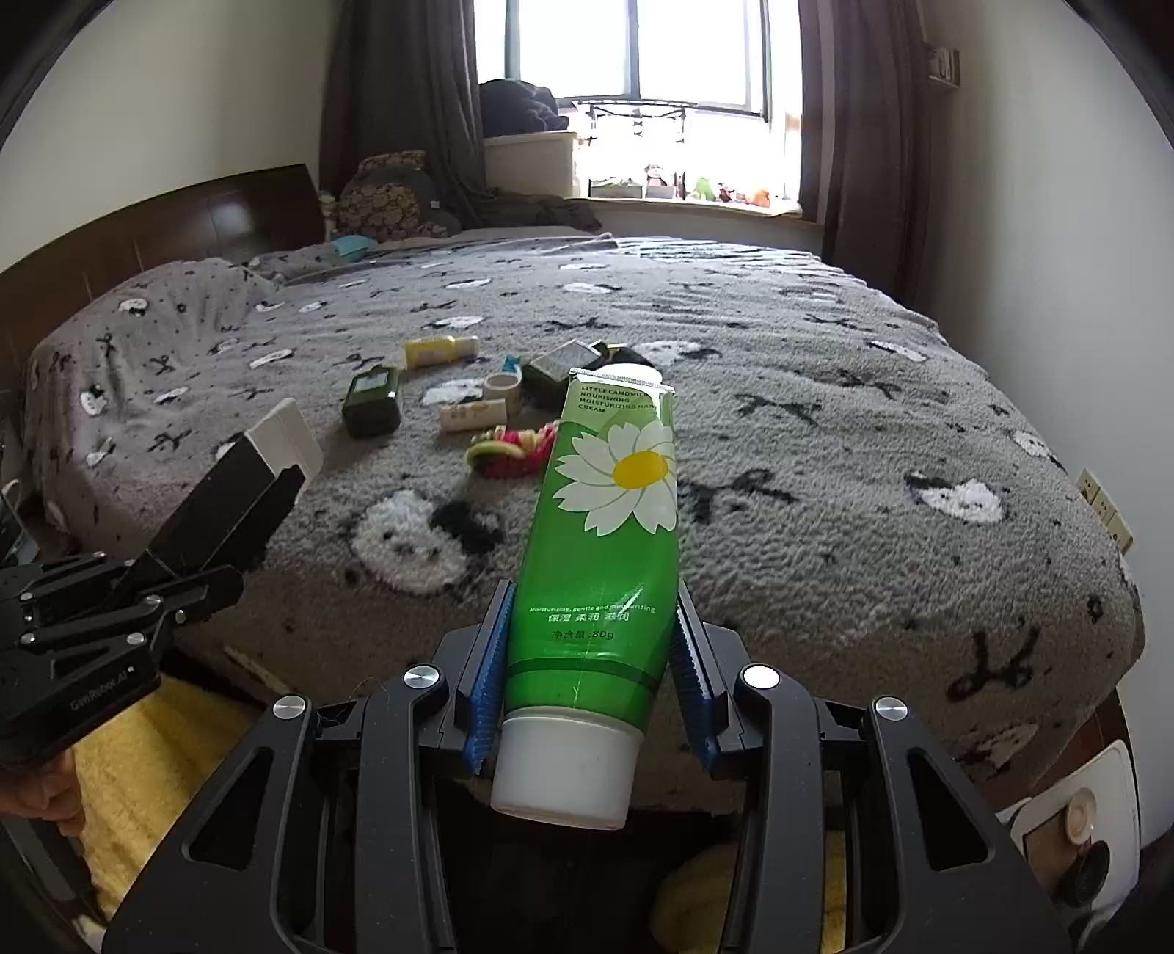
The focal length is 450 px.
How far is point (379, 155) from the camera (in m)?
1.42
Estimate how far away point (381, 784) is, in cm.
4.9
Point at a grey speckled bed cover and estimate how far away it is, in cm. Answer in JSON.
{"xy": [878, 521], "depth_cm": 23.3}
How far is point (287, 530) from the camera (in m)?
0.26
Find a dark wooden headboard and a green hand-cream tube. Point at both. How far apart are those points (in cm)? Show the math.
Dark wooden headboard: at (238, 216), depth ≈ 102.9 cm
Green hand-cream tube: at (593, 617), depth ≈ 9.9 cm
Offset across the image ≈ 156.5 cm
Depth offset = 102.9 - 9.9 = 93.0 cm
Total distance = √(offset across the image² + depth offset²) = √(156.5² + 93.0²) = 182.0 cm
